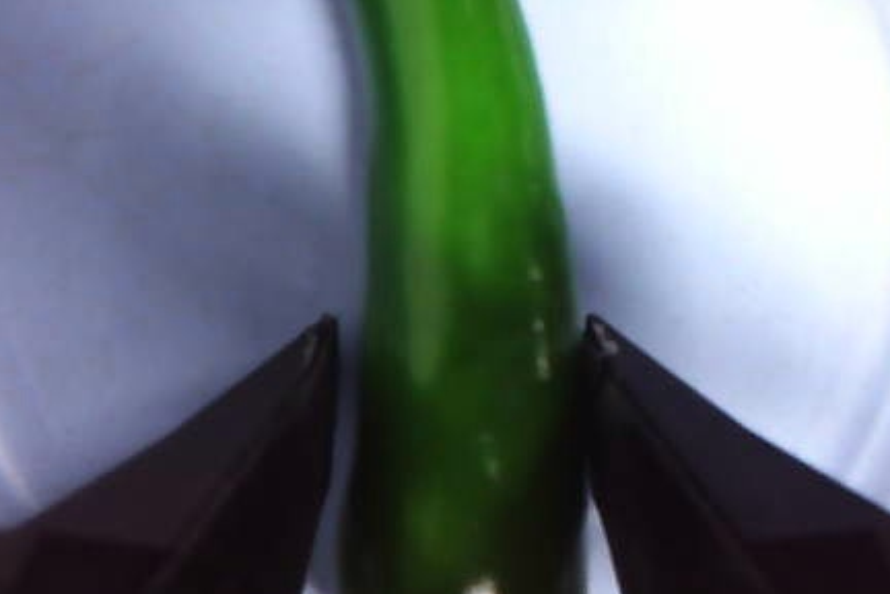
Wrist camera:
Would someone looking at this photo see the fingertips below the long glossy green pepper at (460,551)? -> No.
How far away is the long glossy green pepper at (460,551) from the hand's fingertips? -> My estimate: 29 mm.
